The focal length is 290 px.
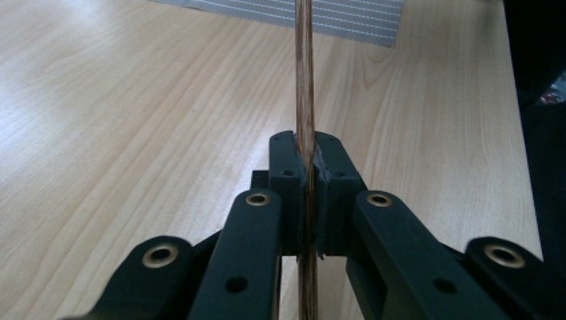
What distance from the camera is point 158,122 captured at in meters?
0.188

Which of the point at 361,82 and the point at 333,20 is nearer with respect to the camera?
the point at 361,82

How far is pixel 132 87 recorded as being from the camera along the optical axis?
0.207 metres

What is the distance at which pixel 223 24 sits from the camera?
0.250 m

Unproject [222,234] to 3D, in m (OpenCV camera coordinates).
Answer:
(-0.013, 0.016, 0.064)

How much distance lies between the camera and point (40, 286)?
0.134 m

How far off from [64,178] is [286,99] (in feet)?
0.466

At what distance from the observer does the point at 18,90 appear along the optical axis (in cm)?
20.7

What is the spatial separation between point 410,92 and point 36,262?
0.778ft

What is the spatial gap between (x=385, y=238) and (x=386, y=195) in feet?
0.059

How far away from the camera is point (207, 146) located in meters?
0.178

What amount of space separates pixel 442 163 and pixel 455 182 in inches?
0.51

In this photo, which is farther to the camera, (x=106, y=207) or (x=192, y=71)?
(x=192, y=71)

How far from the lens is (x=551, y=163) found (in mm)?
180

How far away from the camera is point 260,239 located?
0.206 feet

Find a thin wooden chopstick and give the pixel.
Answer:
[305,74]

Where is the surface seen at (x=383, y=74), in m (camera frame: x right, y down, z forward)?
(0.074, -0.063, 0.212)
